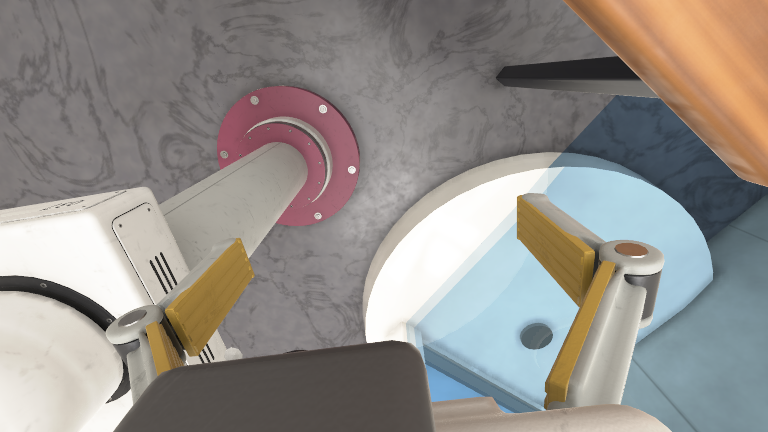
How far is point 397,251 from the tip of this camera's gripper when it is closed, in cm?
96.8

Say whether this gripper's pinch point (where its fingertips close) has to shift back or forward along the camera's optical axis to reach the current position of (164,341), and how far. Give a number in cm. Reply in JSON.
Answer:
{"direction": "back", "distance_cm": 6.6}

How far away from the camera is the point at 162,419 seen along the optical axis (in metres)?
0.03

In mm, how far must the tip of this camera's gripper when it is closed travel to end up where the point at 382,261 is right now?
1020

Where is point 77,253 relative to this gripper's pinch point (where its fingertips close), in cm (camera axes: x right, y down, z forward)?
(-26.0, 2.1, 10.4)

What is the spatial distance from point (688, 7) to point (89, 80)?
57.03 inches

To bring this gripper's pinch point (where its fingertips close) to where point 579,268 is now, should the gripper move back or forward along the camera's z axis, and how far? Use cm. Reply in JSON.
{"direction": "back", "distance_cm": 5.9}

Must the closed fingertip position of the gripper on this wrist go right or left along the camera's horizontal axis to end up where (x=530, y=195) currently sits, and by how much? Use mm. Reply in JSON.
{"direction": "right", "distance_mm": 74}

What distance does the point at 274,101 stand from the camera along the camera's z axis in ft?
3.34

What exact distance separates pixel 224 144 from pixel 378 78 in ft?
1.81

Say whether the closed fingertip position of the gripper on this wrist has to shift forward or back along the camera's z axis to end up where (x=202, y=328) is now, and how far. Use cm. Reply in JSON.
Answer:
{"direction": "back", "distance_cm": 3.9}

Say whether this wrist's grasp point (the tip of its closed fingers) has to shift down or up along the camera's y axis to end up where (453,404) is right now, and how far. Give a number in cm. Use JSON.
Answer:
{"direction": "down", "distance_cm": 2.1}

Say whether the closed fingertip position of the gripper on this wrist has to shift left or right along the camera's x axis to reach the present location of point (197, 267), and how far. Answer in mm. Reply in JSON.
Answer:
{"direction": "left", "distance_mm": 82}

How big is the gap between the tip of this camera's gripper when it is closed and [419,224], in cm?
92.9

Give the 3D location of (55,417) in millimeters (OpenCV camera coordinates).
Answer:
(-257, 158, 253)

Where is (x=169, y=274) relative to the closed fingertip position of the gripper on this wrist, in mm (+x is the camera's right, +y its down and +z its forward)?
(-222, 50, 167)

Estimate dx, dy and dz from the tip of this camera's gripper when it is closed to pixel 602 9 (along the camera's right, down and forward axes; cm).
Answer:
(18.3, -18.1, 9.3)

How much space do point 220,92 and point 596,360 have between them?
121.7 centimetres

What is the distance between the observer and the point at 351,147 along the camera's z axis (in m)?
1.07

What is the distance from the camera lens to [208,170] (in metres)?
1.16
